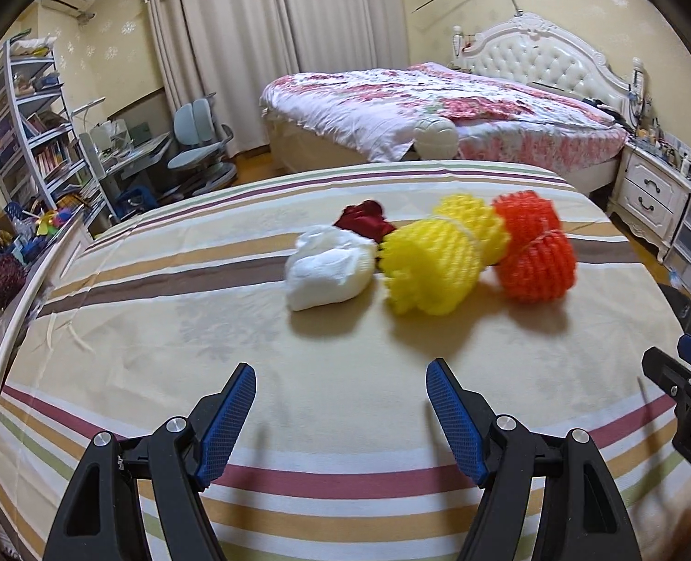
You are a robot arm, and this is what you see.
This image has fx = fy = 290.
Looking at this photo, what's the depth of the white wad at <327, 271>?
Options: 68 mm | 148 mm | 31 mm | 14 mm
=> 148 mm
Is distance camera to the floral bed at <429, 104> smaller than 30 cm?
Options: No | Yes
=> No
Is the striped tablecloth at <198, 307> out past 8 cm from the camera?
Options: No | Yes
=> Yes
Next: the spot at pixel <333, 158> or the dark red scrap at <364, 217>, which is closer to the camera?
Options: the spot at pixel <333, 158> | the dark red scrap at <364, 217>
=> the dark red scrap at <364, 217>
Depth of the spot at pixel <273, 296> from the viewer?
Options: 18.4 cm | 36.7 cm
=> 18.4 cm
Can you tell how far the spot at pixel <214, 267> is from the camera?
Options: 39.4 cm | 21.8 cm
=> 21.8 cm
